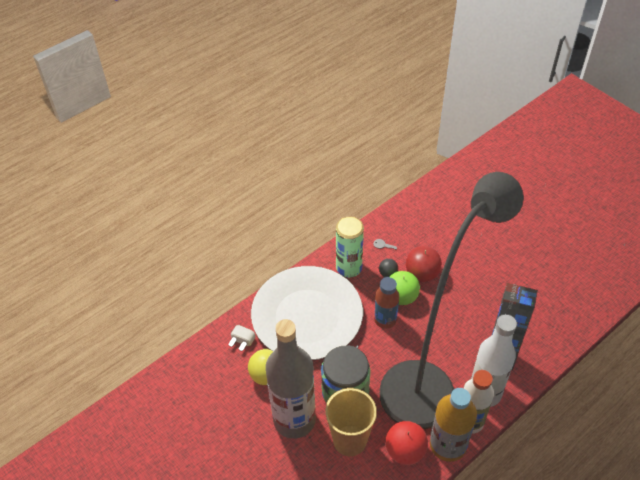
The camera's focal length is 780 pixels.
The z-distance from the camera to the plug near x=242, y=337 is 1.47 metres.
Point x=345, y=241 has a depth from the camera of 1.49 metres.
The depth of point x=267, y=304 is 1.53 metres.
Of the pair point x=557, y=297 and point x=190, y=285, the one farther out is point x=190, y=285.
